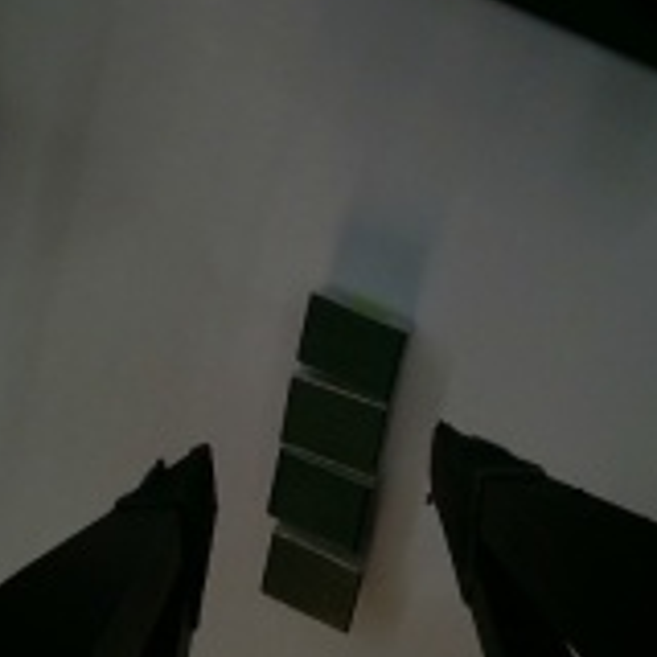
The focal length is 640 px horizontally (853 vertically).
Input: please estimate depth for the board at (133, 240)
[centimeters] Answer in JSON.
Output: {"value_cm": 27.3}
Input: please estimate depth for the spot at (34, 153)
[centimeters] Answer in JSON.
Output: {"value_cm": 28.0}
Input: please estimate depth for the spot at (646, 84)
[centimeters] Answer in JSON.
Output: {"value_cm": 23.0}
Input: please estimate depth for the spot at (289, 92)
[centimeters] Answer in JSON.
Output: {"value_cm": 25.6}
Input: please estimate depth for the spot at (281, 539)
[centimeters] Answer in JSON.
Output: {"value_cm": 24.7}
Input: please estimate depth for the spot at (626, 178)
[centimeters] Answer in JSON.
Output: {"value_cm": 23.3}
